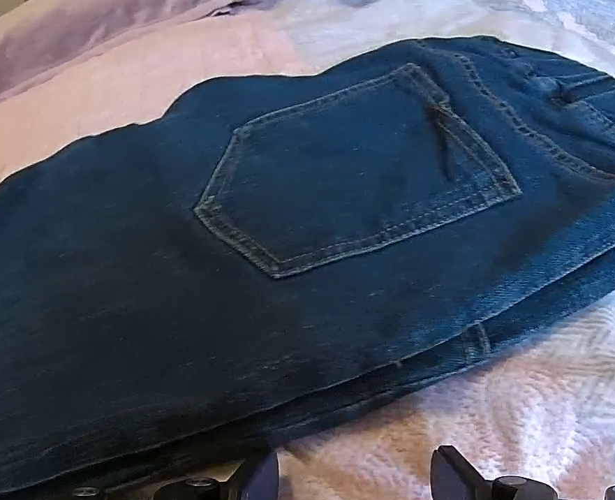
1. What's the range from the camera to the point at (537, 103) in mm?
237 mm
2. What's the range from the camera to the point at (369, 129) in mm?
251 mm
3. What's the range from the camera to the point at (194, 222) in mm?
235 mm
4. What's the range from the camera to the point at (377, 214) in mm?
213 mm
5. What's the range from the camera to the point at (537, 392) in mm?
163 mm
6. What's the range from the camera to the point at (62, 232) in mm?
255 mm
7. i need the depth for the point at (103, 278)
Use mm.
221 mm
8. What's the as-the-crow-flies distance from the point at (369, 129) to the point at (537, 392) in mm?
148 mm
